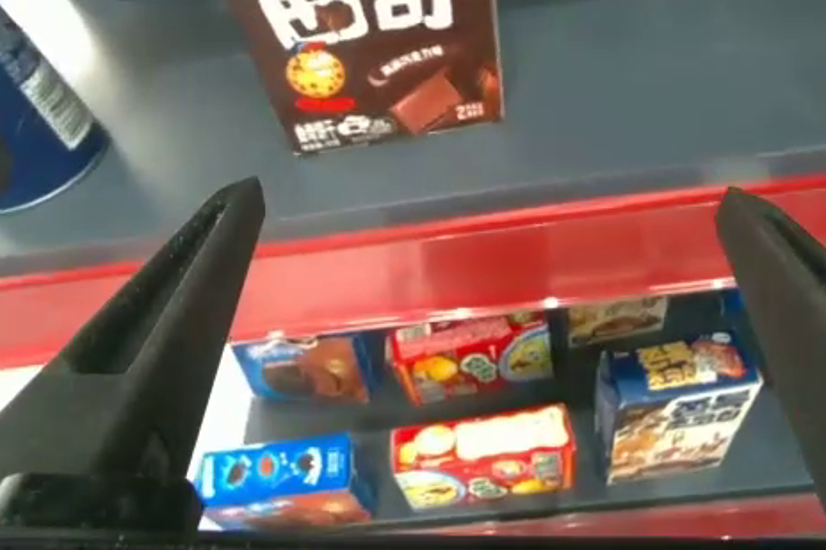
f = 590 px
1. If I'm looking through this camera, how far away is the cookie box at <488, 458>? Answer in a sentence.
The estimated depth of the cookie box at <488, 458> from the camera is 492 millimetres.
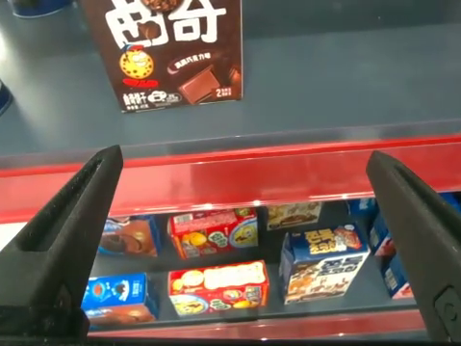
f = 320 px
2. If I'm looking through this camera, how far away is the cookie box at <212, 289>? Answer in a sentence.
The estimated depth of the cookie box at <212, 289> from the camera is 484 millimetres.
